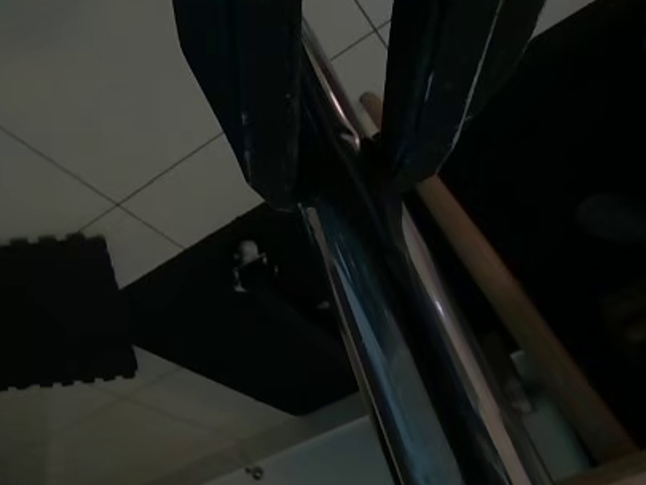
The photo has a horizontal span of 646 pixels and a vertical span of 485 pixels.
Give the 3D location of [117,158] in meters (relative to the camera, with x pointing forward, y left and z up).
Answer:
(0.952, 0.314, 0.127)

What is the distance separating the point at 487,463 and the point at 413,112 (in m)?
0.047

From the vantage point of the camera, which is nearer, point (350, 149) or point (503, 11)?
point (503, 11)

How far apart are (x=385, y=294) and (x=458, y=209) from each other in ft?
2.498

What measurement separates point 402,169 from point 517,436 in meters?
0.042

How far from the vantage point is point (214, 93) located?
0.261 feet

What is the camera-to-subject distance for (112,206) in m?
1.025

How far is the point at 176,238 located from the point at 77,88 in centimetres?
33.9

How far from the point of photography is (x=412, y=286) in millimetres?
94

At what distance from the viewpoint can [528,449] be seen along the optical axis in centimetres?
8.8

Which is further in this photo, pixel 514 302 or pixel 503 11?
pixel 514 302

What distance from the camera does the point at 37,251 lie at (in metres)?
1.054

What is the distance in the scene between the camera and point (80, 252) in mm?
1080

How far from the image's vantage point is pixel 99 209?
102.4 cm

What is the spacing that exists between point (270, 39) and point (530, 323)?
29.47 inches

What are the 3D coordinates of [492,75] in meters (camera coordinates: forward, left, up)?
(0.081, -0.021, 0.021)

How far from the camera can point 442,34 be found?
72 mm

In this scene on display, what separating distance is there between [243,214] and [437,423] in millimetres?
1030

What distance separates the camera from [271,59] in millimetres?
72

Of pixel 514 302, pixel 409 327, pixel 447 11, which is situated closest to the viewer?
pixel 447 11

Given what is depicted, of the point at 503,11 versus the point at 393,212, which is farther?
the point at 393,212

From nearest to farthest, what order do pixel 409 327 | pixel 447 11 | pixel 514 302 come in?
pixel 447 11 → pixel 409 327 → pixel 514 302

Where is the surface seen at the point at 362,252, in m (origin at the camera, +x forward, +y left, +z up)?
(0.096, -0.006, -0.002)
